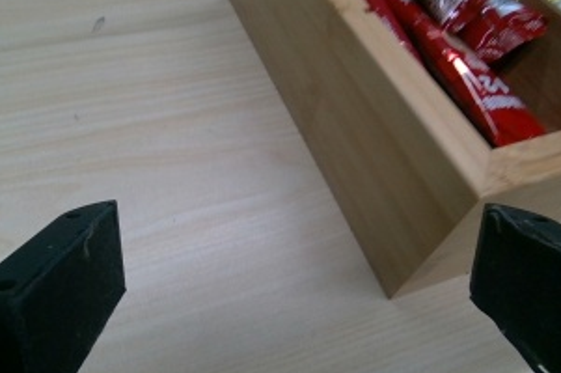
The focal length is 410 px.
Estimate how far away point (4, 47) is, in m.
0.237
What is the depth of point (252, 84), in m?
0.227
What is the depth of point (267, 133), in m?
0.207
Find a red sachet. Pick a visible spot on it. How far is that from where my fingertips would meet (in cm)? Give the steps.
Where the fingertips would meet: pixel (295, 226), depth ≈ 11.4 cm
Red sachet: pixel (509, 25), depth ≈ 14.8 cm
Ahead = object depth − fingertip depth = 14.8 − 11.4 = 3.4 cm
Right of the fingertips ≈ 8.2 cm
Down from the fingertips ≈ -7.2 cm
Total distance = √(ahead² + right² + down²) = √(3.4² + 8.2² + (-7.2)²) = 11.4 cm
